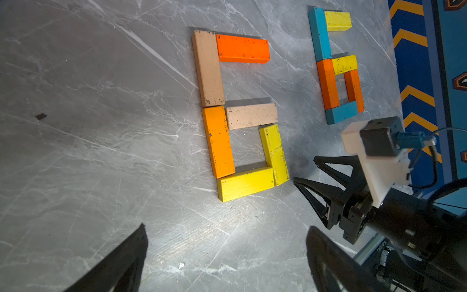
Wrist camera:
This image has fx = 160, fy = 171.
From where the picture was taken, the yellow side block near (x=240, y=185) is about 229 millimeters away.
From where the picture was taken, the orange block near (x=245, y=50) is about 236 millimeters away.
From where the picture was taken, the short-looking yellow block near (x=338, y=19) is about 337 millimeters away.
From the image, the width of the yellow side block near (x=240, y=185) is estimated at 32 millimeters.
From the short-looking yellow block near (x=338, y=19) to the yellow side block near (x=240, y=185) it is 377 millimeters.
